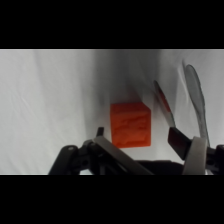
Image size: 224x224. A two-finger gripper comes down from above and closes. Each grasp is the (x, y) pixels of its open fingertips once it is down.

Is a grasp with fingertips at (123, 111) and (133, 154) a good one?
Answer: No

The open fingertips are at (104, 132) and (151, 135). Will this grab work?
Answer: Yes

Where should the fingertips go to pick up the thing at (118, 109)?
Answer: [[104, 123], [152, 121]]

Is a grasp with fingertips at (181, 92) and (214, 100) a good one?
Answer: Yes

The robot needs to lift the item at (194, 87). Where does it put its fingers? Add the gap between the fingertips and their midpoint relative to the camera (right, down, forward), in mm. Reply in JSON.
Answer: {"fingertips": [[188, 96], [204, 89]], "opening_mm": 28, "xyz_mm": [139, -34, 202]}

